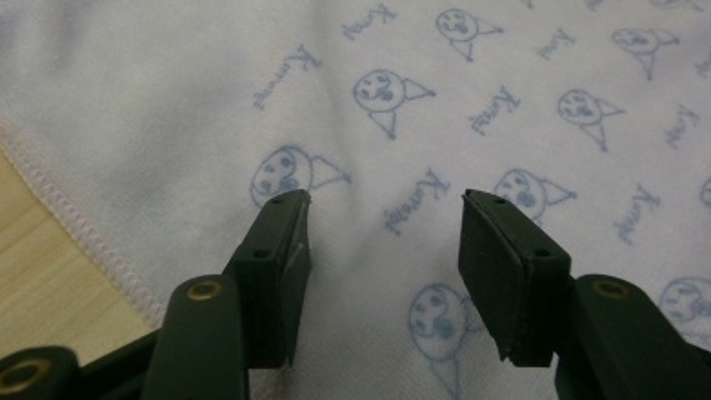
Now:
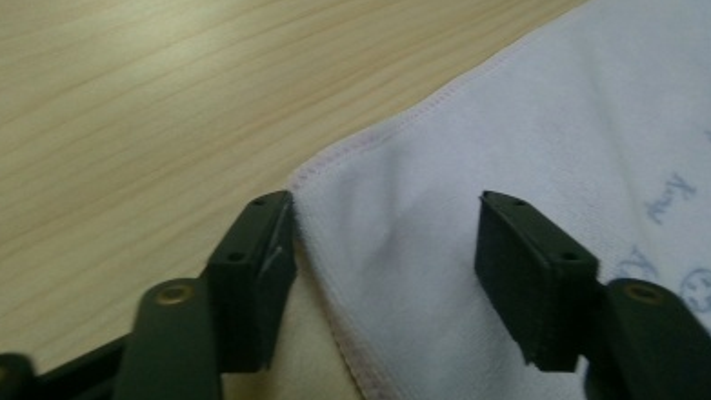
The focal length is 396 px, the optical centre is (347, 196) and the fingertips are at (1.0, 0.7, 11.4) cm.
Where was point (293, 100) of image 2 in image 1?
out of view
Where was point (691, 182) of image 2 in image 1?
[393, 10]
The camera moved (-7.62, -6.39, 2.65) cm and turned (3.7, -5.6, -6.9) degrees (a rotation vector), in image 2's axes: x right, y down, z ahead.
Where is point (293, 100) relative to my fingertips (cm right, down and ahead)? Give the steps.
In image 1: out of view, so can't triangulate
Depth ≈ 13.9 cm
Right of the camera = (x − centre x) × depth ÷ focal length = (293 − 347) × 13.9 ÷ 396 = -1.9 cm
Down from the camera = (y − centre y) × depth ÷ focal length = (100 − 196) × 13.9 ÷ 396 = -3.4 cm
Offset = (right, down, depth) − fingertips = (-1.9, -3.4, 13.9) − (1.0, 0.7, 11.4) = (-2.9, -4.1, 2.5) cm
Would closing now pinch that exact spot? no
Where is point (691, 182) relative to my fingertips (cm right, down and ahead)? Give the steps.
In image 1: (393, 10)
Lens distortion: small
Without the rotation = (393, 10) rotated by (-3.7, 5.6, 6.9) degrees = (451, 46)
Shift in x = 451 − 691 = -240 px
Pixels from centre = 451 − 347 = 104 px
Depth = (focal length × move right − pixels from centre × move ahead) ÷ shift = (396 × (-7.62) − 104 × 2.65) ÷ (-240) = (-3017.52 − 275.6) ÷ (-240) = -3293.12 ÷ (-240) = 13.7 cm
Right of the camera = (x − centre x) × depth ÷ focal length = (691 − 347) × 13.7 ÷ 396 = 11.9 cm
Down from the camera = (y − centre y) × depth ÷ focal length = (182 − 196) × 13.7 ÷ 396 = -0.5 cm
Offset = (right, down, depth) − fingertips = (11.9, -0.5, 13.7) − (1.0, 0.7, 11.4) = (10.9, -1.2, 2.3) cm
Would closing now pinch that exact spot? no
